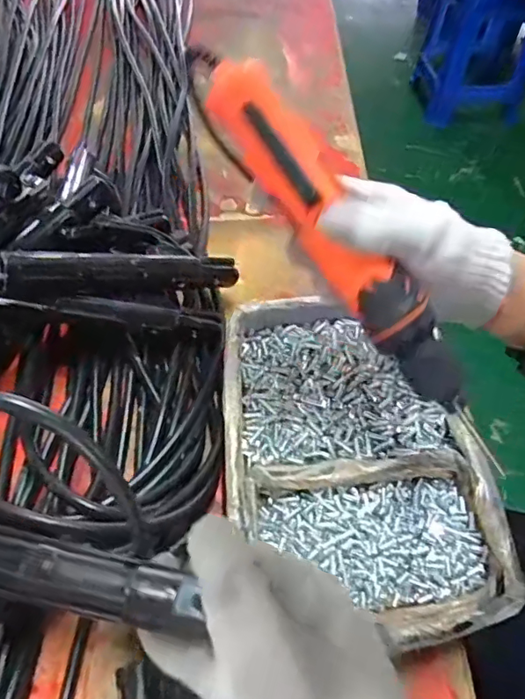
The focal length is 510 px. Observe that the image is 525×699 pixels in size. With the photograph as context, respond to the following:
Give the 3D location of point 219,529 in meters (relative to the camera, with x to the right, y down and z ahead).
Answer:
(-0.021, 0.088, 0.251)

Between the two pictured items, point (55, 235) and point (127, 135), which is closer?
point (55, 235)

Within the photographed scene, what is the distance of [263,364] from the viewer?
0.419 meters

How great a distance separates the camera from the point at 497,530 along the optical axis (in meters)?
0.325

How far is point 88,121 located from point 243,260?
363 mm

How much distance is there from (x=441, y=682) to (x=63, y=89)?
828mm

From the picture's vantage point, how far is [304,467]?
35.8 cm

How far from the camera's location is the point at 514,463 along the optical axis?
47.34 inches

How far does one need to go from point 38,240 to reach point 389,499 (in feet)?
1.160

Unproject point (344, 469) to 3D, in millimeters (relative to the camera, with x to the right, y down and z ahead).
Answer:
(57, 84, 352)

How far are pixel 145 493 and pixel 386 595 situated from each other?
0.565ft

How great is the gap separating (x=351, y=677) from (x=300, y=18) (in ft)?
3.038

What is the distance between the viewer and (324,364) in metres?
0.416

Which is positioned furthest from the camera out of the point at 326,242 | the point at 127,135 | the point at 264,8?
the point at 264,8

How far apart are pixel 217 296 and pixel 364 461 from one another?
0.749ft

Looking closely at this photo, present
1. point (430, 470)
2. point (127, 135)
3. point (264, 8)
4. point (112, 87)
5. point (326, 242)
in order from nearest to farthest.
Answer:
point (326, 242), point (430, 470), point (127, 135), point (112, 87), point (264, 8)

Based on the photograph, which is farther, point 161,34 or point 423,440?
point 161,34

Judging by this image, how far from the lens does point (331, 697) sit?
22.0 cm

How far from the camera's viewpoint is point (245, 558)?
24.5 cm

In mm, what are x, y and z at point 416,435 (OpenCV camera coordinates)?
(117, 65, 380)

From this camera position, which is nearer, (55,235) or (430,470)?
(430,470)

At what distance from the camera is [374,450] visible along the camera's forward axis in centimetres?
37.3

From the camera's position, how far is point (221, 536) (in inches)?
9.79
